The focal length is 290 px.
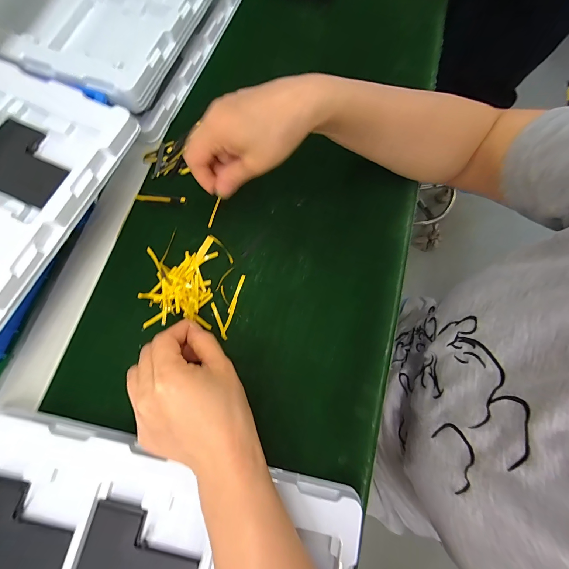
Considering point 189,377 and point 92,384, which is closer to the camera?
point 189,377

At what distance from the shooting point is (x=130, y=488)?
0.766 ft

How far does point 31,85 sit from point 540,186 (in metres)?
0.451

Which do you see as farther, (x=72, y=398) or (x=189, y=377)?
(x=72, y=398)

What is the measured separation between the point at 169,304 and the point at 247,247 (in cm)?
9.6

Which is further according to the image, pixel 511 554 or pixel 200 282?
pixel 200 282

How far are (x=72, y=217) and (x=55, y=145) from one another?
74 millimetres

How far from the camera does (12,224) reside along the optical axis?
224mm

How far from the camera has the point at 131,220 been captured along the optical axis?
0.313 meters

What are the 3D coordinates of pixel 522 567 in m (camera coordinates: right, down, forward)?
(0.137, 0.163, 0.167)

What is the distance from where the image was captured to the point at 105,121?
0.254 meters

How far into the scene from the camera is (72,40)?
0.983 ft

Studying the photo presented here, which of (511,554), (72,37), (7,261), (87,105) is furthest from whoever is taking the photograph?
(72,37)

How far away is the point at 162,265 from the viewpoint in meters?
0.297

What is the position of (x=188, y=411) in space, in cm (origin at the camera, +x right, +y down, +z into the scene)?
(-6.4, 8.4, 19.2)

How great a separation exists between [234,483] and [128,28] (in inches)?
17.46

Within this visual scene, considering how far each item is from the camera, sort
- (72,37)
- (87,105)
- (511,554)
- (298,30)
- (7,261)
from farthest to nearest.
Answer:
1. (298,30)
2. (72,37)
3. (87,105)
4. (7,261)
5. (511,554)

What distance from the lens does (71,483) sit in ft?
0.765

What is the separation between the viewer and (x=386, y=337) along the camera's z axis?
282 mm

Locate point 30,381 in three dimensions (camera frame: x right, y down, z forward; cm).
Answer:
(-23.4, 9.0, 26.7)

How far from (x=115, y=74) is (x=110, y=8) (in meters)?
0.103

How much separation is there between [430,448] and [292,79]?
0.318 metres

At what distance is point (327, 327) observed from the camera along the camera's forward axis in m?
0.282
